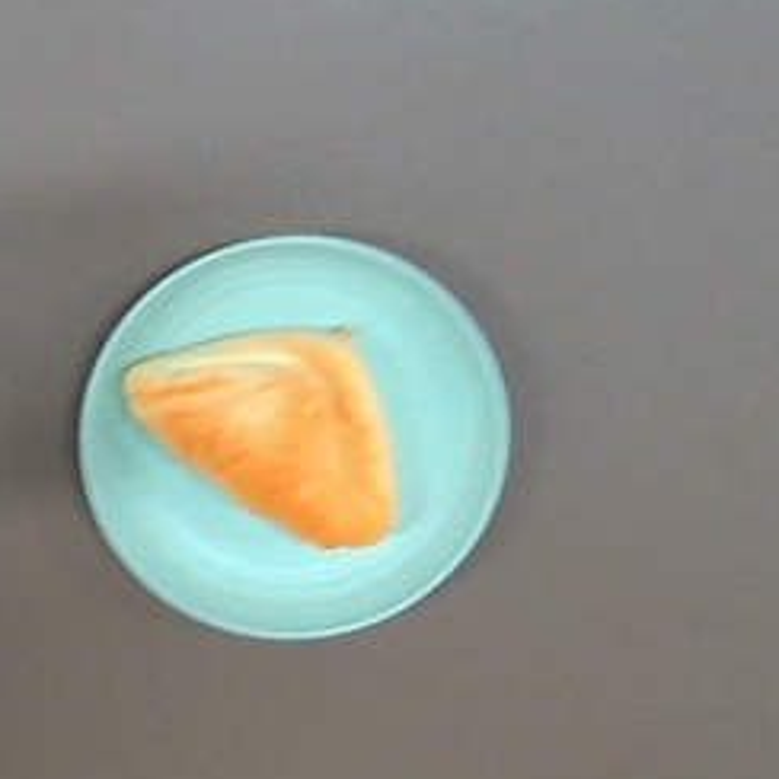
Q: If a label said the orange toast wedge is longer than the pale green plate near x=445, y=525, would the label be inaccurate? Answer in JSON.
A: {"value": "yes"}
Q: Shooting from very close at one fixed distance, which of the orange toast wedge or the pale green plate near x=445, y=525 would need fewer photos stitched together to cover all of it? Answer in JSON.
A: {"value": "the orange toast wedge"}
